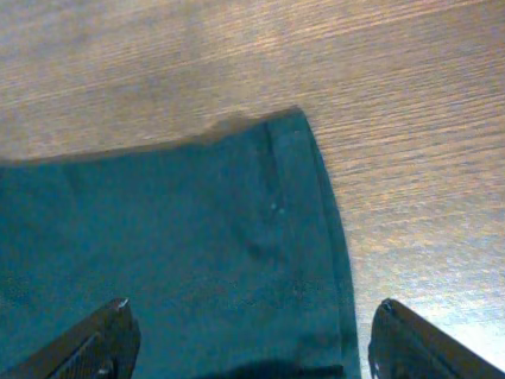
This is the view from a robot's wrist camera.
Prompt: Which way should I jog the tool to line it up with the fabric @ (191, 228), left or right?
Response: left

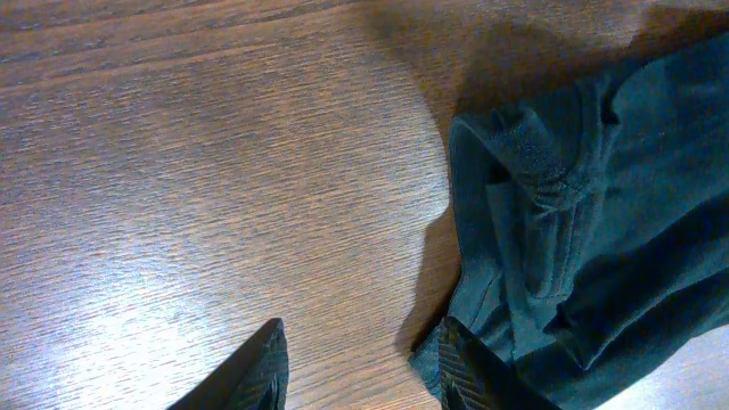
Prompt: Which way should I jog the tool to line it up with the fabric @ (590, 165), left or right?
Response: right

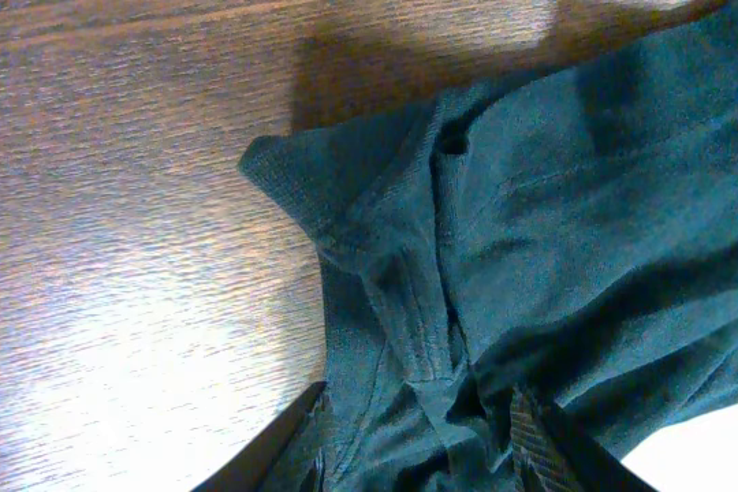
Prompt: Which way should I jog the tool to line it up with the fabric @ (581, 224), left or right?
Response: right

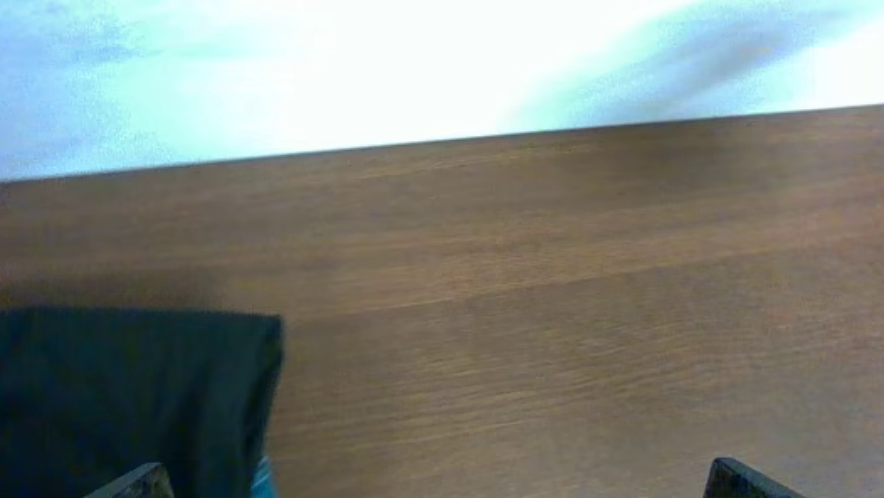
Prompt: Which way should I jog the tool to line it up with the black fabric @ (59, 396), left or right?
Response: left

